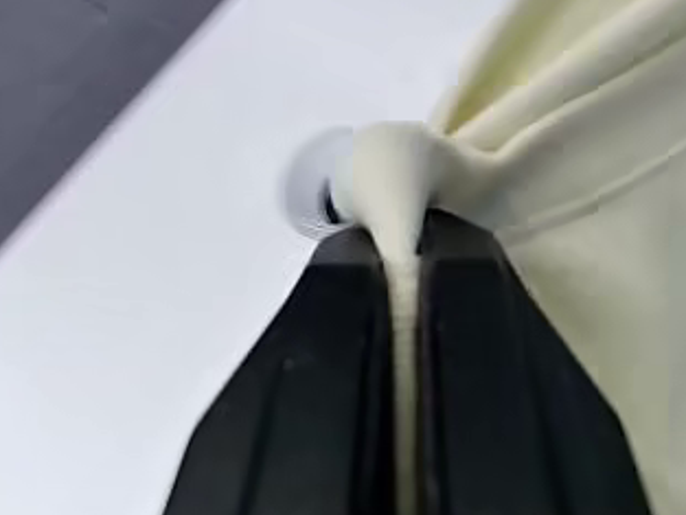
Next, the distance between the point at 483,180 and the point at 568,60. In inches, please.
0.9 inches
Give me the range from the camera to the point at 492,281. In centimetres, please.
7.1 centimetres
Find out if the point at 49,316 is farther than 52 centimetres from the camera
nope
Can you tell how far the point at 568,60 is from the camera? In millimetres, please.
91 millimetres
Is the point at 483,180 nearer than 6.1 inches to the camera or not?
yep
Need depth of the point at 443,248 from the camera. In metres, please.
0.075 metres
